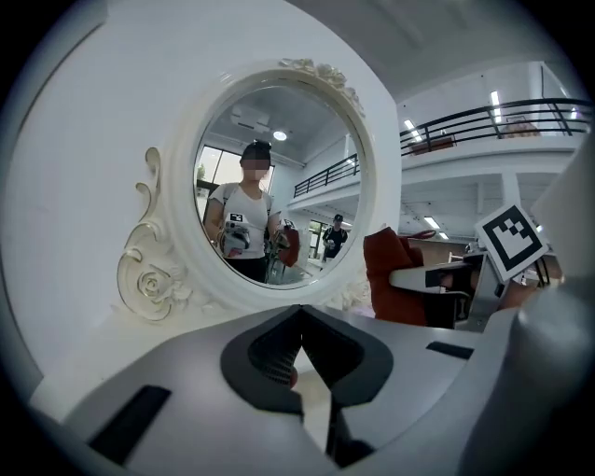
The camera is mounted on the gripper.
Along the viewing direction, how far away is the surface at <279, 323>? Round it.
In this image, the depth of the surface at <279, 323> is roughly 8 cm.
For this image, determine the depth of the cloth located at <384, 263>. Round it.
The cloth located at <384, 263> lies at roughly 18 cm from the camera.
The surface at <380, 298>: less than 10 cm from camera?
no
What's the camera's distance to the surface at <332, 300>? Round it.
The estimated depth of the surface at <332, 300> from the camera is 35 cm.
